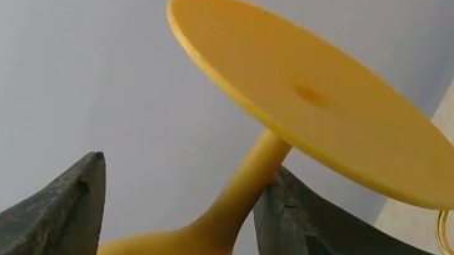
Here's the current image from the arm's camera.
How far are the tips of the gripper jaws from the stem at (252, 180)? Around 3.2 centimetres, I'd say.
